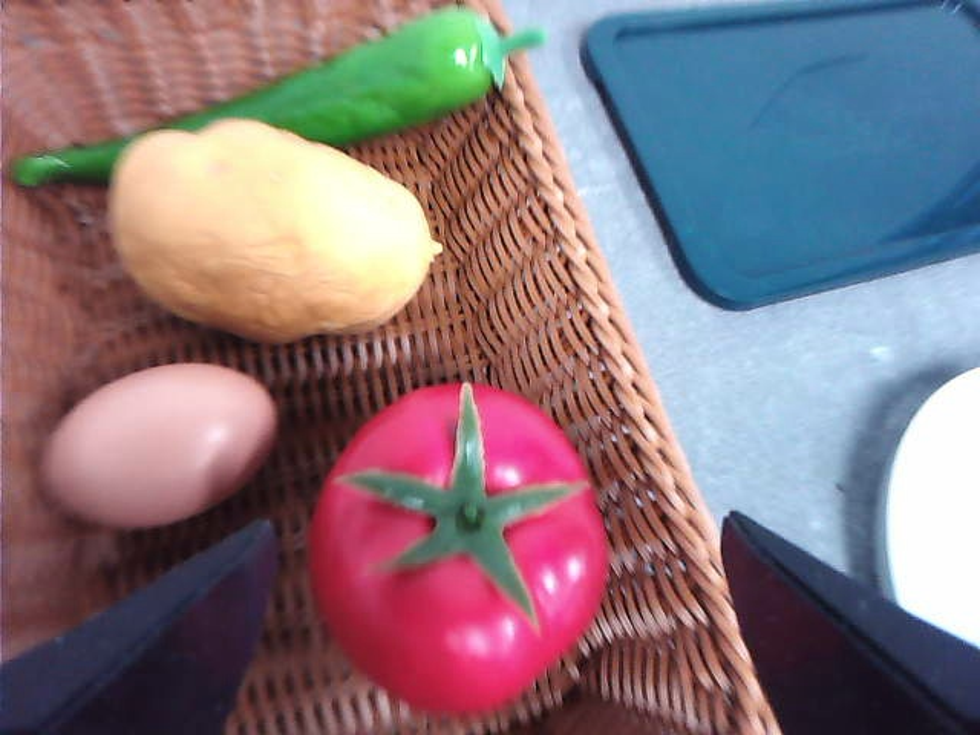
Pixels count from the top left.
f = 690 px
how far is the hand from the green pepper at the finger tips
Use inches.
6.8 inches.
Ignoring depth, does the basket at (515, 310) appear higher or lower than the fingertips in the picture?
Higher.
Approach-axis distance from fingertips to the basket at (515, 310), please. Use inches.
5.1 inches.
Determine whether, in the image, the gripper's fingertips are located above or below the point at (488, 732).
Above.
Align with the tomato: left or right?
Left.
